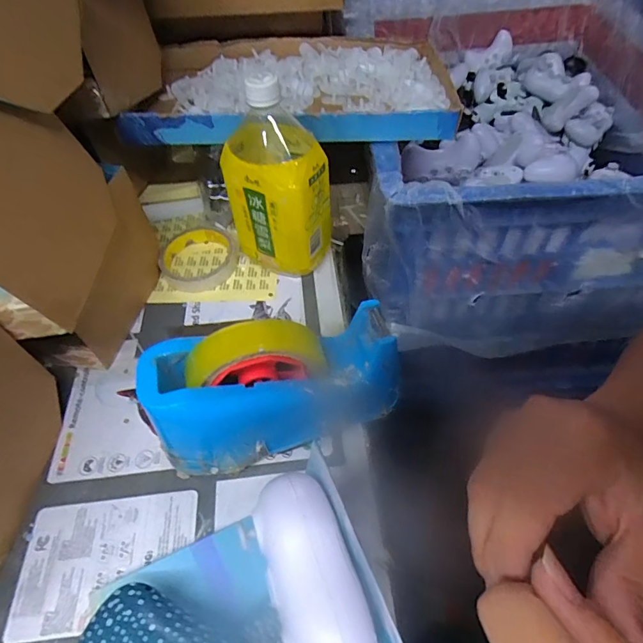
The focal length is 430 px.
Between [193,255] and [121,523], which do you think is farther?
[193,255]

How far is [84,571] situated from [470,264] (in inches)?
18.60

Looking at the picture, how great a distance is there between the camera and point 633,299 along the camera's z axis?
0.585 m

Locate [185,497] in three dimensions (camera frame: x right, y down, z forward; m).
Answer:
(-0.111, 0.144, 0.348)

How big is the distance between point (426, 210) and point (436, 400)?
46.1cm

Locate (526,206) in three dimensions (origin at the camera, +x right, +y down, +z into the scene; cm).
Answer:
(20.5, -11.6, 42.6)

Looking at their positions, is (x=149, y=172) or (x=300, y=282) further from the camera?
(x=149, y=172)

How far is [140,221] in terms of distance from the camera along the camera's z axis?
451 mm

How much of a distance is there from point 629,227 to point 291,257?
0.377 m

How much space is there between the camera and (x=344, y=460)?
359mm

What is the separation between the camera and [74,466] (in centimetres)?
36.9

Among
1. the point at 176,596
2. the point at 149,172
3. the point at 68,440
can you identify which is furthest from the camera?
the point at 149,172

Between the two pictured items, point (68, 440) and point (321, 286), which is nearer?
point (68, 440)

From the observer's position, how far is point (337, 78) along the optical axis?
1.765 feet

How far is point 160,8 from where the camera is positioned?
0.545 meters

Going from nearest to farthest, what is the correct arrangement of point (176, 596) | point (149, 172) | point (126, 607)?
point (126, 607), point (176, 596), point (149, 172)

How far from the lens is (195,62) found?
0.566m

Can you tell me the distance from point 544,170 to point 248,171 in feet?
1.539

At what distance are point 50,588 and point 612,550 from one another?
36.3 centimetres

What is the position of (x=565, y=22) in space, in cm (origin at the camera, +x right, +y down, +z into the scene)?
(58.9, -72.2, 102.4)

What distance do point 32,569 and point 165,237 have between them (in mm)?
367

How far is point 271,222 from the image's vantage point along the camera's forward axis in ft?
1.382

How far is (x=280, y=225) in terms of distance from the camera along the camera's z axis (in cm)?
42.2
